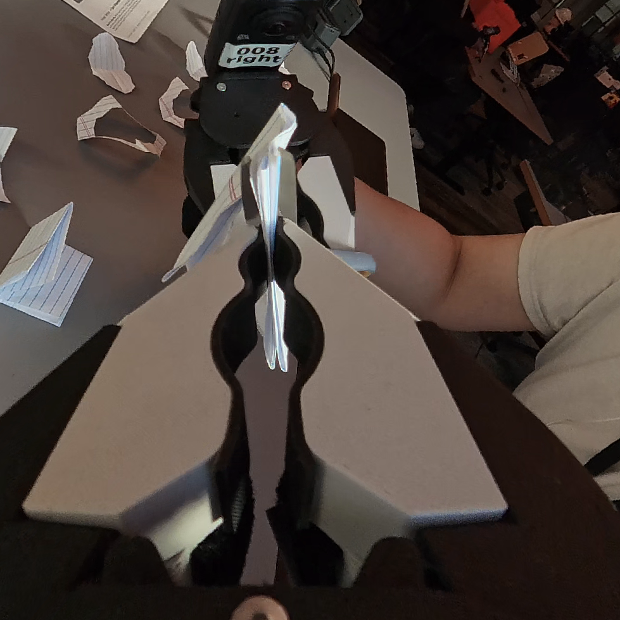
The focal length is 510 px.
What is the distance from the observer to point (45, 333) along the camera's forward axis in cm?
31.2

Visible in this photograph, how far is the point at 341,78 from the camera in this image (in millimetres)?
834

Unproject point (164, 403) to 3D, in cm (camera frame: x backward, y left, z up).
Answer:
(-8.0, 2.3, -1.4)

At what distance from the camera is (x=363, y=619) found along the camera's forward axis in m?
0.054

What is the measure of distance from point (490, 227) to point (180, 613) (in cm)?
414.1

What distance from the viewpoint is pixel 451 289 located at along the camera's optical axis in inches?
20.52

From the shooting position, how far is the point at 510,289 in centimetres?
49.3

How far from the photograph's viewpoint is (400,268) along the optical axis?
494mm

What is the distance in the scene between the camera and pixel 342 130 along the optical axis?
2.413 ft

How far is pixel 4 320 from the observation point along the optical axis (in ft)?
0.985

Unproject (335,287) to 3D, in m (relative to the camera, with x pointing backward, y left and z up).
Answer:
(-0.106, -0.005, 0.005)

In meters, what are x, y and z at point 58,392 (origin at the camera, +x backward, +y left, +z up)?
(-0.081, 0.040, -0.013)

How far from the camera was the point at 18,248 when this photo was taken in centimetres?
32.4
